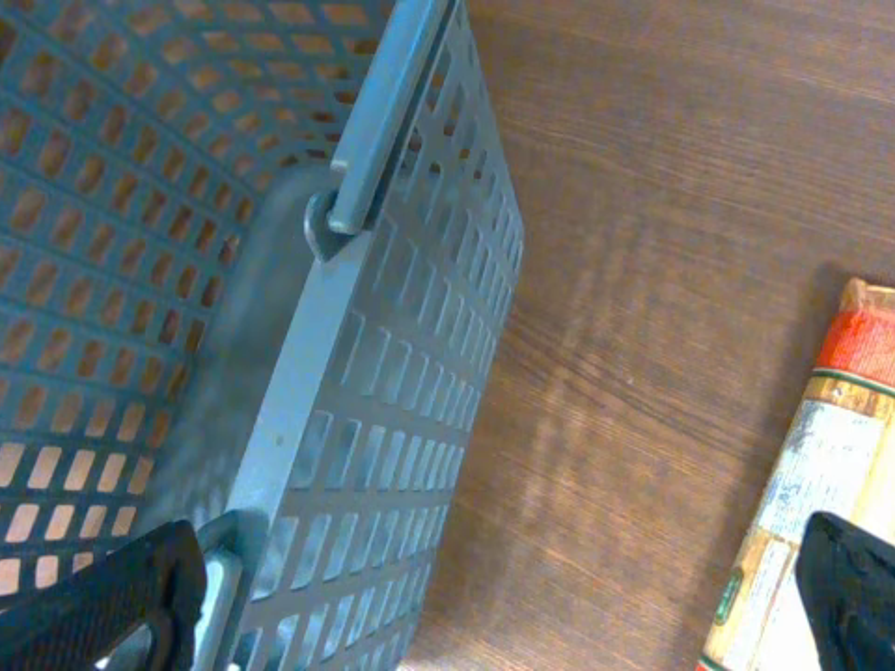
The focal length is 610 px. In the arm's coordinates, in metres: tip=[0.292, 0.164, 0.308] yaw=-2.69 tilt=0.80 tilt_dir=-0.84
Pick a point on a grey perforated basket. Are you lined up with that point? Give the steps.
Grey perforated basket: at (174, 369)
Going straight down, the gripper lands at: (641, 533)
Offset right in the picture ≈ -0.331 m
Offset up in the picture ≈ 0.114 m
Picture right, in the arm's axes = (cos(yaw), sin(yaw)) = (cos(-2.69), sin(-2.69)) = (-0.900, -0.436)
Picture up, in the arm's axes = (-sin(yaw), cos(yaw)) = (0.436, -0.900)
Move = offset right * picture right + offset up * picture up = -0.331 * (-0.900, -0.436) + 0.114 * (0.436, -0.900) = (0.348, 0.042) m
Goal = tip + move = (0.292, 0.164) + (0.348, 0.042) = (0.640, 0.206) m
Length of the move = sqrt(0.348^2 + 0.042^2) = 0.351 m
Lined up (within 0.02 m)? 0.351 >= 0.02, so no
